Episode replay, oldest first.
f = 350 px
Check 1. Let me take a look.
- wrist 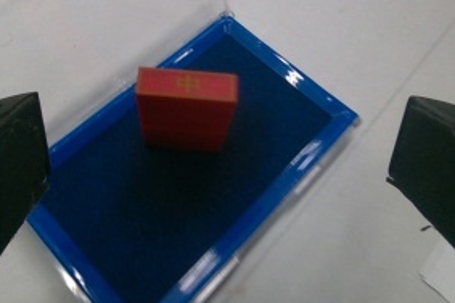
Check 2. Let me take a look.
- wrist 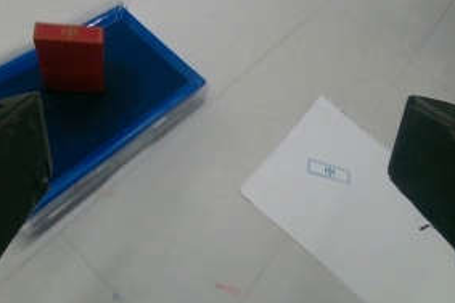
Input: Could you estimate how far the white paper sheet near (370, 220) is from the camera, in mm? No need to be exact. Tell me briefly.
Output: Approximately 220 mm.
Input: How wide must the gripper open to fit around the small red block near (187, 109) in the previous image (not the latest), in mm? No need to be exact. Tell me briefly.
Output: Probably around 32 mm.
